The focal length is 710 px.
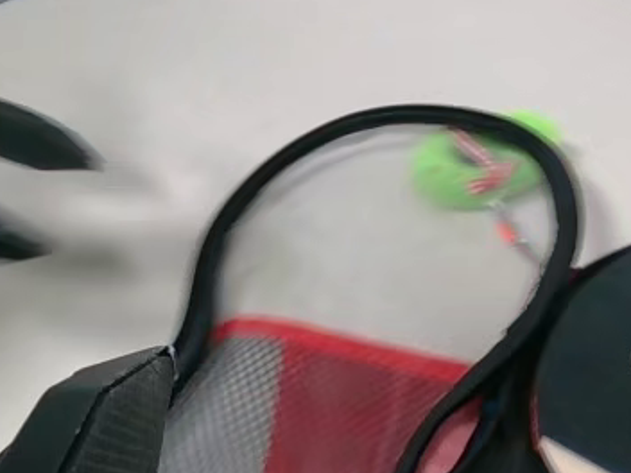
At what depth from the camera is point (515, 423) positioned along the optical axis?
25.6cm

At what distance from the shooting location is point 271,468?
10.50 inches

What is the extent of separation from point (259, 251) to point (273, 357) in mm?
80

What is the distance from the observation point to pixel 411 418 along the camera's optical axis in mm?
267

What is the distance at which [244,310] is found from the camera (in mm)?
340

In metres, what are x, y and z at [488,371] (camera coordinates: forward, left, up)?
(0.264, -0.066, -0.051)

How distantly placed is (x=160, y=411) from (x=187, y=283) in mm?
255

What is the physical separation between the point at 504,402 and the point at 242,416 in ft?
0.34

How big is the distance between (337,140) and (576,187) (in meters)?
0.14

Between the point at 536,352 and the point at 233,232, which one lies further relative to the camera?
the point at 233,232

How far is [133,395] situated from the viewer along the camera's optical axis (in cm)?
8.6

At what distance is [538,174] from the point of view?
1.210ft

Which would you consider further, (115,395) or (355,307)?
(355,307)

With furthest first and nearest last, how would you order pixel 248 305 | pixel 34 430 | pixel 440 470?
pixel 248 305, pixel 440 470, pixel 34 430

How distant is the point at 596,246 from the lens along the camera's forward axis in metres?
0.33

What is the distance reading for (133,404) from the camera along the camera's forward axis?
0.09 meters

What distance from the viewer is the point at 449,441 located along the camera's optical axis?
0.825 feet

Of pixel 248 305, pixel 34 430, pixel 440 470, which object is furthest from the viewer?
pixel 248 305

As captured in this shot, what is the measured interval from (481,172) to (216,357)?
6.74 inches

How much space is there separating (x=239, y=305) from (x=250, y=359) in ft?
0.15

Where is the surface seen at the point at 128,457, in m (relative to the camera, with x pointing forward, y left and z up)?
(0.082, 0.022, -0.026)

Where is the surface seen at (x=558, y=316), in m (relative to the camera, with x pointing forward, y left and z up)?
(0.288, -0.100, -0.033)
